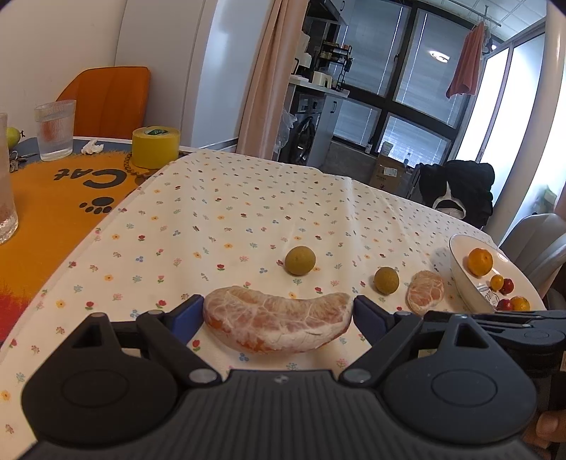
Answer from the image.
Operator: To head to the plate near (480, 299), should the yellow tape roll move down or up in the image?
Robot: down
Operator: in the frame, does the small yellow fruit near (301, 259) sit left or right of the black garment near (470, 181)?
Robot: left
Operator: The small yellow fruit near (301, 259) stays put; if you carried the yellow tape roll there, would you move it right or left across the image?
Robot: right
Operator: Measured from the camera, is the plate near (480, 299) closer or farther than the black garment near (470, 181)?
Robot: closer
Operator: The plate near (480, 299) stays where it is. Does the small yellow fruit near (301, 259) need to be moved left or right to reach it?
Robot: right
Operator: When the small yellow fruit near (301, 259) is moved to the yellow tape roll, is the motion up or down in the image?
Robot: up
Operator: Is the gripper opening of 0.01m wide enough to fit around the small yellow fruit near (301, 259)? Return a boolean.
Robot: false
